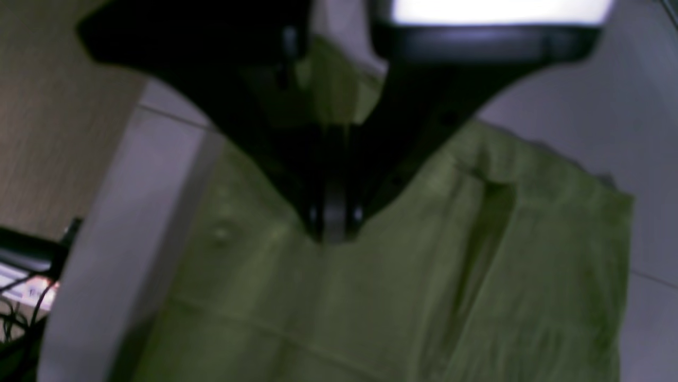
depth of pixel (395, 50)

4.2 cm

